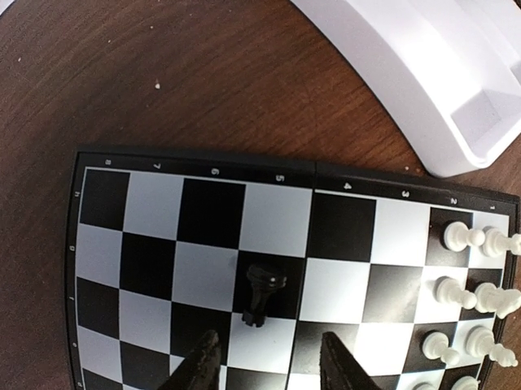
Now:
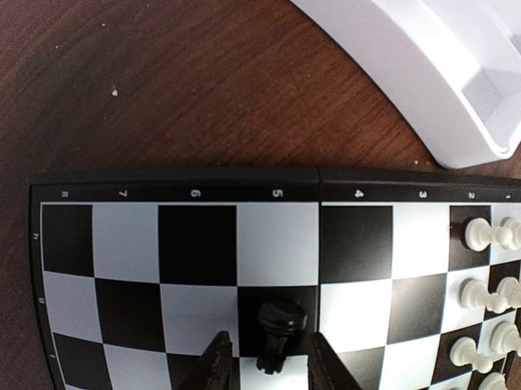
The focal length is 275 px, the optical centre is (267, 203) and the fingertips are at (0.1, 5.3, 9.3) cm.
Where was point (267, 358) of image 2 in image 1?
[251, 313]
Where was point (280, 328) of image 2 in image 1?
[263, 283]
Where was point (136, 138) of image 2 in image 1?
[172, 124]
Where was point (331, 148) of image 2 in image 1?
[332, 148]
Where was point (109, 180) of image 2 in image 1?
[146, 155]
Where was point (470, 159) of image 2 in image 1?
[453, 169]
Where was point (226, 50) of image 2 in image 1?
[253, 60]
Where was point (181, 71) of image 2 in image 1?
[215, 74]
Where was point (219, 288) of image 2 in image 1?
[224, 250]
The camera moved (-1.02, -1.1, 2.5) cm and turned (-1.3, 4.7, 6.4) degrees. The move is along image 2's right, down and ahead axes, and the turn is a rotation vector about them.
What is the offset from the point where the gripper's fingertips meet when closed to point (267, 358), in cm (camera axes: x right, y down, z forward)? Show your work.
Match in image 1: (251, 313)
Lens distortion: too large to triangulate
Estimated depth ≈ 9.6 cm
Right of the camera ≈ 0.0 cm
Down from the camera ≈ 6.1 cm
From the fingertips = (right, down, depth) − fingertips = (0.0, 6.1, 9.6) − (0.1, 5.3, 9.3) = (-0.1, 0.8, 0.3) cm
Would closing now pinch that exact spot? yes
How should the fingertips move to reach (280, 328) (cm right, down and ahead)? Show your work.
Match in image 1: (263, 283)
Lens distortion: too large to triangulate
Estimated depth ≈ 9.1 cm
Right of the camera ≈ 0.5 cm
Down from the camera ≈ 4.5 cm
From the fingertips = (right, down, depth) − fingertips = (0.5, 4.5, 9.1) − (0.1, 5.3, 9.3) = (0.4, -0.8, -0.2) cm
Would closing now pinch that exact spot? yes
